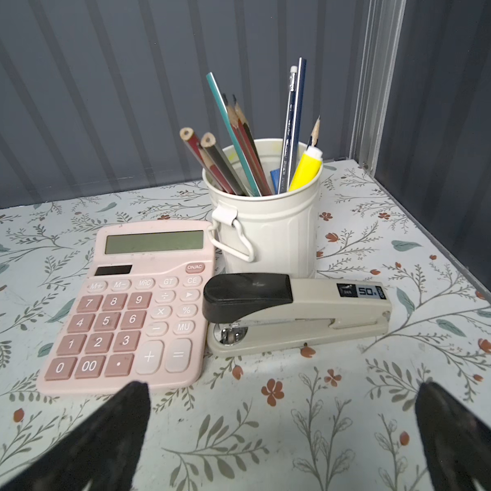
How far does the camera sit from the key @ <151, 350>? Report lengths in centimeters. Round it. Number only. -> 21
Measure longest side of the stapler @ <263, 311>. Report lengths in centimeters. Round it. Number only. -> 14
